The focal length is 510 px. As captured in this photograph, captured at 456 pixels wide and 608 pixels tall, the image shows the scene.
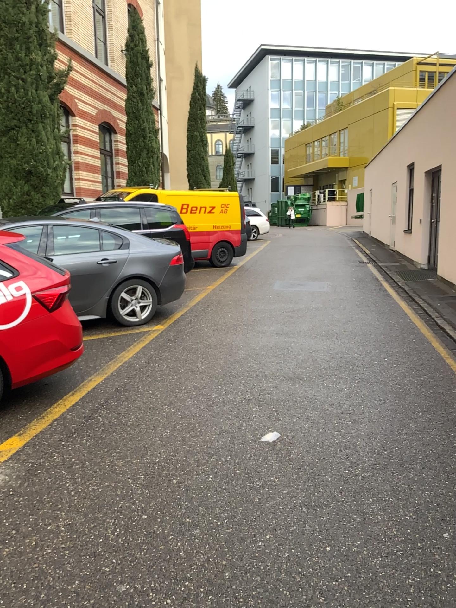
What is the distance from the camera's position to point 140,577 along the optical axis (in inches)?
85.0

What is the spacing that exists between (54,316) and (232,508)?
2.08 metres

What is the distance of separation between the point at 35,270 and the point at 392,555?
9.92ft

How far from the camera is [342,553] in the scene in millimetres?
2297

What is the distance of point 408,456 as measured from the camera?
3.18 meters

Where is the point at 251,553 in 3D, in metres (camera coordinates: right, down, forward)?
(0.11, 1.16, 2.29)

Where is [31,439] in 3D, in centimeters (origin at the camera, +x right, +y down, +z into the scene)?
(-130, 94, 336)

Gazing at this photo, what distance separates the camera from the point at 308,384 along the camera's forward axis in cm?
439

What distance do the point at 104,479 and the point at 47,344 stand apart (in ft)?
4.33

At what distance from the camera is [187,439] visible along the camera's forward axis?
3398 millimetres

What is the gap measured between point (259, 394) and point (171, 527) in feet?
6.02

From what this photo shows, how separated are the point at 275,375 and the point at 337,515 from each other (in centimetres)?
209

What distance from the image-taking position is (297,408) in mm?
3906

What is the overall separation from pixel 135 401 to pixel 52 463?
103 centimetres

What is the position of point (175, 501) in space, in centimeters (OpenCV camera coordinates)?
(-27, 108, 269)

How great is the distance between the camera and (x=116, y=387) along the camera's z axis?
435 centimetres

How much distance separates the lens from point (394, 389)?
167 inches

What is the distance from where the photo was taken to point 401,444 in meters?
3.33
